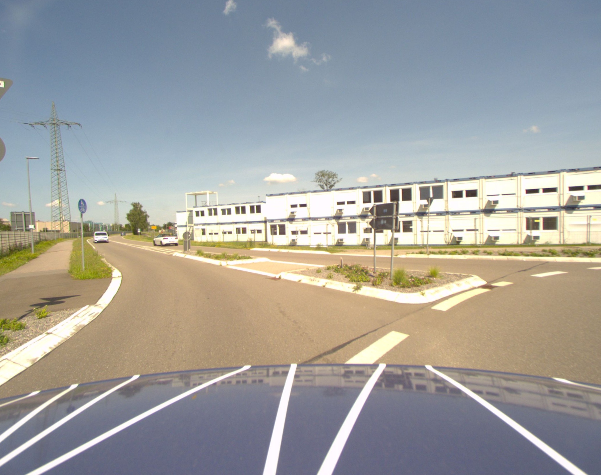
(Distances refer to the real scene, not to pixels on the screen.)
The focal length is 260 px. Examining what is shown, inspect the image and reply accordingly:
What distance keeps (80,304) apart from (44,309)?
2.12ft

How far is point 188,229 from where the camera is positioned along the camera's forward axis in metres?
48.8

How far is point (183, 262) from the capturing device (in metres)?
14.1

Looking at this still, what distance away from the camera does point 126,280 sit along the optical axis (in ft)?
30.4

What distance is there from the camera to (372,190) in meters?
24.3

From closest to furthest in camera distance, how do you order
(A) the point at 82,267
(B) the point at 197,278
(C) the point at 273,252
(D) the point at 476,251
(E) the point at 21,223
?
(B) the point at 197,278
(A) the point at 82,267
(D) the point at 476,251
(C) the point at 273,252
(E) the point at 21,223

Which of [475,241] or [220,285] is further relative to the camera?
[475,241]

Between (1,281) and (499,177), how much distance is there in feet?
98.4

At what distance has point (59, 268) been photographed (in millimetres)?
13356

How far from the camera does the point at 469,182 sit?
21.7 meters

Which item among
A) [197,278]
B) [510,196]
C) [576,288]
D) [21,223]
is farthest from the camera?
[21,223]

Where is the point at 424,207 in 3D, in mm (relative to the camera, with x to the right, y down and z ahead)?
(10500, -2592, 22568)

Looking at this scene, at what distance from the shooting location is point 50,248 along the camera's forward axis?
29.5m

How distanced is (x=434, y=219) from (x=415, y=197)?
2.42m

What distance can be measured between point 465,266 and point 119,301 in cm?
1194

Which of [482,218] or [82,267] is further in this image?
[482,218]

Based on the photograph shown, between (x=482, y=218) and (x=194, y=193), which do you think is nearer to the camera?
(x=482, y=218)

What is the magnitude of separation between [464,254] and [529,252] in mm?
4187

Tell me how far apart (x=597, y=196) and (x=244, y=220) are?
34224 millimetres

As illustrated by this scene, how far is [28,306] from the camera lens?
6042 mm

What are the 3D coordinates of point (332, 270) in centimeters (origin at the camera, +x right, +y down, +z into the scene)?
(110, 115, 932)

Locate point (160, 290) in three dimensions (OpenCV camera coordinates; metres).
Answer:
(-4.09, 1.53, 7.58)

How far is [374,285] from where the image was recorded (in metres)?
6.81
